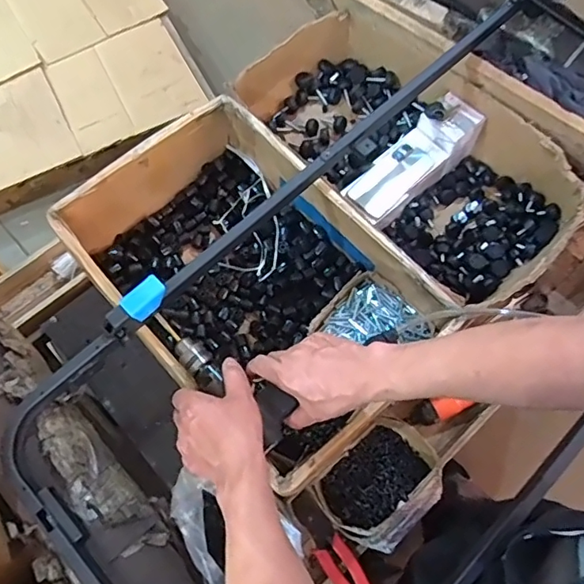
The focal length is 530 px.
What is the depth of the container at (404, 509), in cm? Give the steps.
Edges: (339, 531), (428, 442)
True size ≈ 18.3 cm
Size in pixels = √((428 - 339)² + (531 - 442)²) = 126 px
Depth = focal length · true size / size in pixels = 530 · 18.3 / 126 = 77.0 cm
